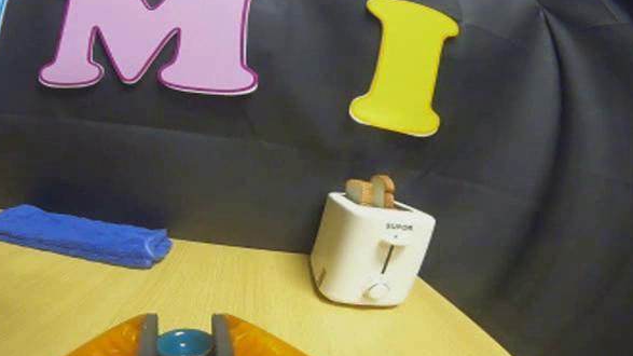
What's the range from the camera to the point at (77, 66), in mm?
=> Around 470 mm.
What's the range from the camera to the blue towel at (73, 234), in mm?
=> Around 458 mm.
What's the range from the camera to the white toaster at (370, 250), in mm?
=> Around 410 mm.
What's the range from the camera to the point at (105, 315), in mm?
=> Around 288 mm.
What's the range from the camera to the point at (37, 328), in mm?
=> Around 217 mm.
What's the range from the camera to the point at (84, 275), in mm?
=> Around 367 mm.
